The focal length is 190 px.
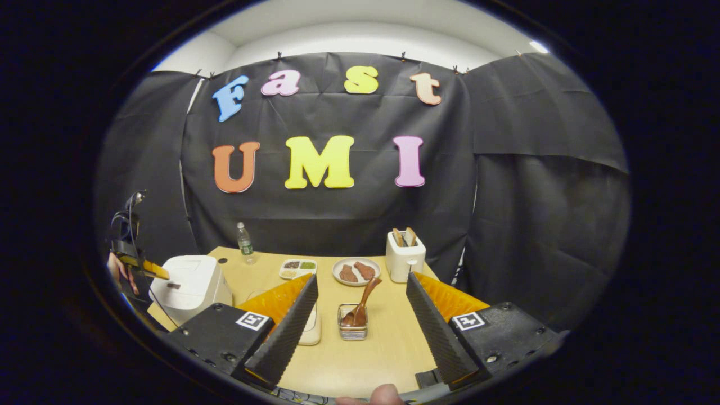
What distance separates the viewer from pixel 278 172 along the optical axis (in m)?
0.888

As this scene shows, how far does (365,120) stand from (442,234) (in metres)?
0.875

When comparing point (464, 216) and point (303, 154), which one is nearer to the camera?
point (303, 154)

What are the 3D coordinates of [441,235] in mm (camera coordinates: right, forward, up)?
(486, 1002, -206)

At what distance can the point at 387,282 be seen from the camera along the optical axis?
0.648m

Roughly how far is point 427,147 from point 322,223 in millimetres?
750

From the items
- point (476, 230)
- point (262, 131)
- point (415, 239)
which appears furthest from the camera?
point (476, 230)

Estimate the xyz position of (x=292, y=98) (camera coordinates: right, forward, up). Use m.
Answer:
(-0.405, 0.819, 0.716)

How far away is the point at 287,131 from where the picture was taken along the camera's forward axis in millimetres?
859

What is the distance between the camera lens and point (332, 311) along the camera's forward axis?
480 millimetres

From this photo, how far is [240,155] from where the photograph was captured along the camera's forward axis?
826mm

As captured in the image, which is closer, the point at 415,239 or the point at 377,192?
the point at 415,239

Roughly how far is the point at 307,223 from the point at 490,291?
113.0cm

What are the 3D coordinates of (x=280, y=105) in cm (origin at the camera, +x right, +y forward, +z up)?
(-47.2, 81.9, 66.5)

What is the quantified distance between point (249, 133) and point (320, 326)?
1094 millimetres

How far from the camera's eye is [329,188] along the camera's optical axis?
3.044ft

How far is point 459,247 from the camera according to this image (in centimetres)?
102.3

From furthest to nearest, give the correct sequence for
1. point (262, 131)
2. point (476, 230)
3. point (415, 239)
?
point (476, 230) > point (262, 131) > point (415, 239)

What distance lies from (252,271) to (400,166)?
946mm

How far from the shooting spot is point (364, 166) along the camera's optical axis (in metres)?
0.927

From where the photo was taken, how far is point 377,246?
98.3cm

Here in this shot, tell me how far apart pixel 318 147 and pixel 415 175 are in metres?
0.551
